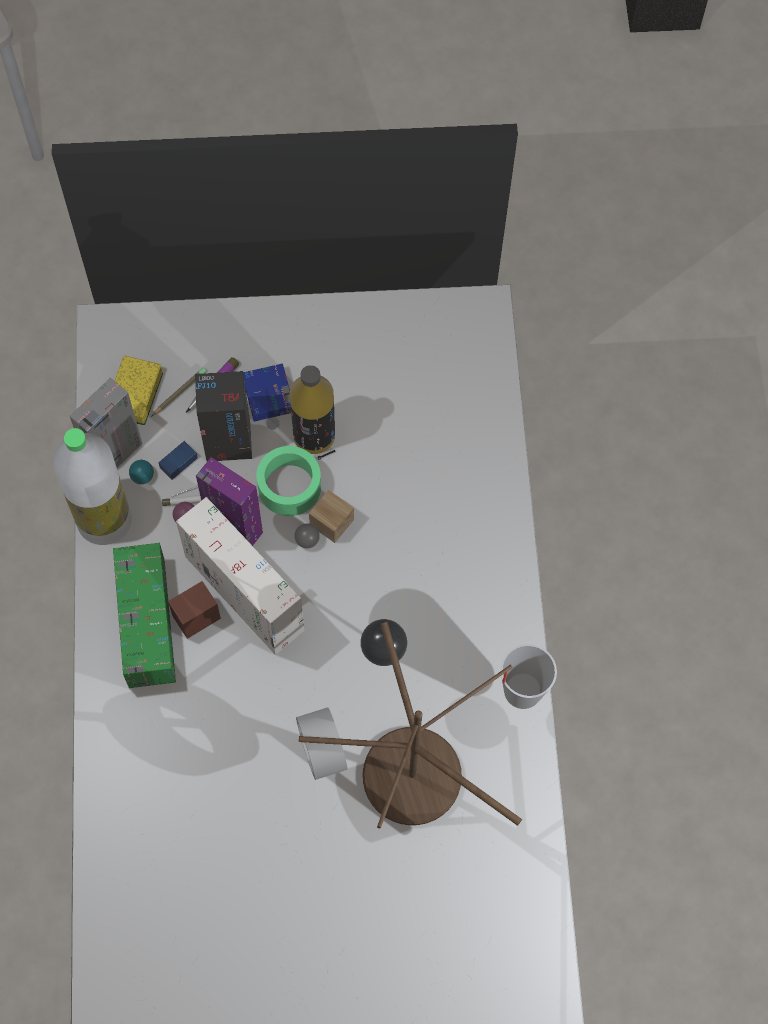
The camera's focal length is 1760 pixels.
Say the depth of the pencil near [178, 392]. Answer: 2.9 m.
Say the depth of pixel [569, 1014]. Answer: 2.5 m.
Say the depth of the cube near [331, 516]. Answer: 2.8 m.
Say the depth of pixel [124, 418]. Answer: 2.7 m.
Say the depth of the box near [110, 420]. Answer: 2.7 m.
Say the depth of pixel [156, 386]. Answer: 2.9 m.
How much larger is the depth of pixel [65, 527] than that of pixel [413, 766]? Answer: 1.2 m.
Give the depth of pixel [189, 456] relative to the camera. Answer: 2.8 m.
